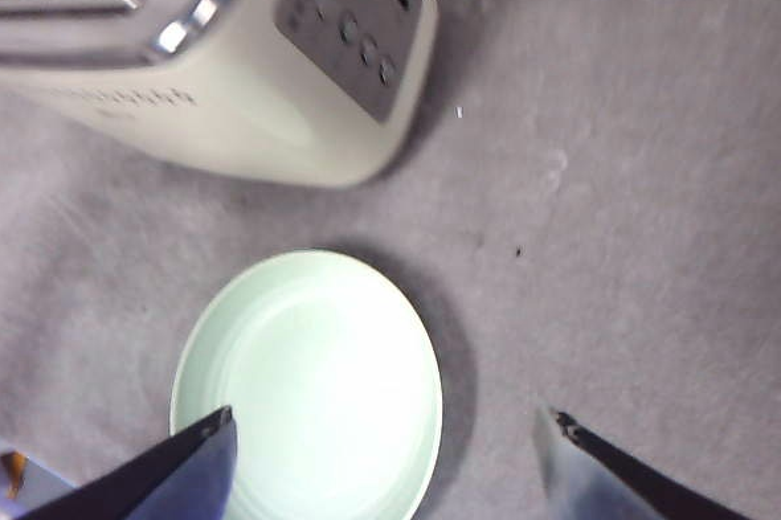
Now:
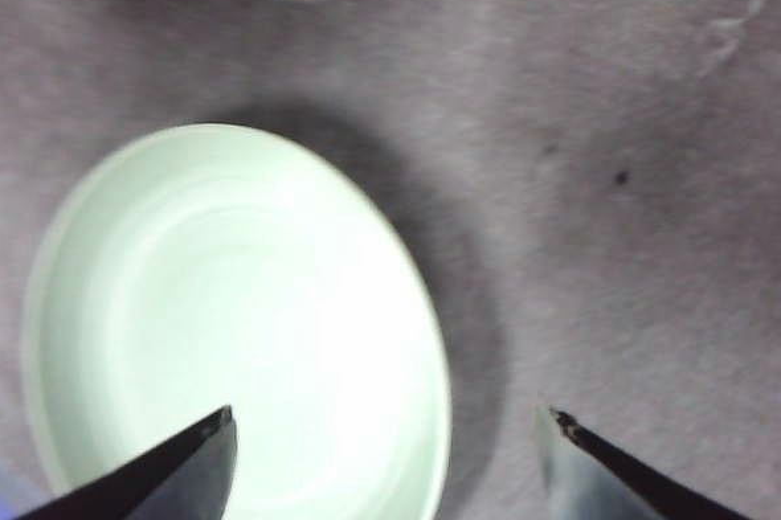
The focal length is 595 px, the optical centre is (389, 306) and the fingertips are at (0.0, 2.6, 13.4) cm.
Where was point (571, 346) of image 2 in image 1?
[508, 346]
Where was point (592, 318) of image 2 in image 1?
[516, 328]
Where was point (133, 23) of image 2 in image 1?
[241, 214]
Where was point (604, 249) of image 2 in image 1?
[516, 288]
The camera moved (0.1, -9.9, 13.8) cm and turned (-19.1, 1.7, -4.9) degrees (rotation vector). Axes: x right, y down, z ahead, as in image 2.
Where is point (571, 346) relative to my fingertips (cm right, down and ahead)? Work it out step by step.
Same point in image 1: (508, 346)
Lens distortion: small
Corrected for the turn = (508, 346) rotated by (19.1, -1.7, 4.9) degrees = (498, 154)
Disparity in y = 154 - 346 = -192 px
Pixels from centre = 154 - 306 = -152 px
Depth = (focal length * move down - pixels from centre * move ahead) / disparity = (595 * (-9.9) - (-152) * 13.8) / (-192) = (-5890.5 - (-2097.6)) / (-192) = -3792.9 / (-192) = 19.8 cm
Right of the camera = (x - centre x) * depth / focal length = (571 - 389) * 19.8 / 595 = 6.1 cm
Down from the camera = (y - centre y) * depth / focal length = (346 - 306) * 19.8 / 595 = 1.3 cm
From the fingertips = (right, down, depth) - fingertips = (6.1, 1.3, 19.8) - (0.0, 2.6, 13.4) = (6.1, -1.3, 6.4) cm
Would the fingertips close on that exact spot? no
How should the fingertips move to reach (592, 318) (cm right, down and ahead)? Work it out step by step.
Same point in image 1: (516, 328)
Lens distortion: small
Corrected for the turn = (516, 328) rotated by (19.1, -1.7, 4.9) degrees = (509, 136)
Disparity in y = 136 - 318 = -182 px
Pixels from centre = 136 - 306 = -170 px
Depth = (focal length * move down - pixels from centre * move ahead) / disparity = (595 * (-9.9) - (-170) * 13.8) / (-182) = (-5890.5 - (-2346)) / (-182) = -3544.5 / (-182) = 19.5 cm
Right of the camera = (x - centre x) * depth / focal length = (592 - 389) * 19.5 / 595 = 6.7 cm
Down from the camera = (y - centre y) * depth / focal length = (318 - 306) * 19.5 / 595 = 0.4 cm
From the fingertips = (right, down, depth) - fingertips = (6.7, 0.4, 19.5) - (0.0, 2.6, 13.4) = (6.7, -2.2, 6.1) cm
Would the fingertips close on that exact spot? no
